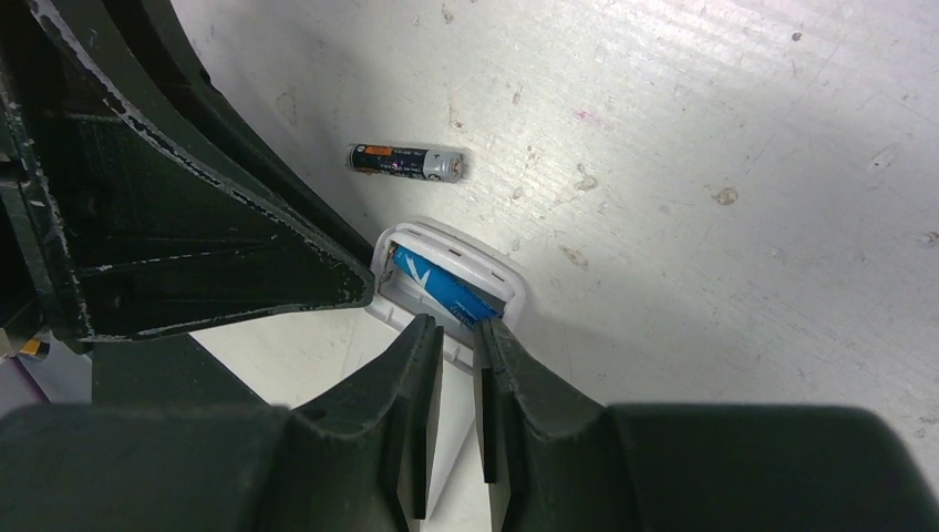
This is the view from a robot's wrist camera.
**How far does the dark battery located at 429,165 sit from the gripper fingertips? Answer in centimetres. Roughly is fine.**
Approx. 5 centimetres.

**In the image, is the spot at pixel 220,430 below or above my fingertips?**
Below.

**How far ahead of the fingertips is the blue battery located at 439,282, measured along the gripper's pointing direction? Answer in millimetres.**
Approx. 16 millimetres.

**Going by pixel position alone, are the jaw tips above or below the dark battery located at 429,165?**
Below.

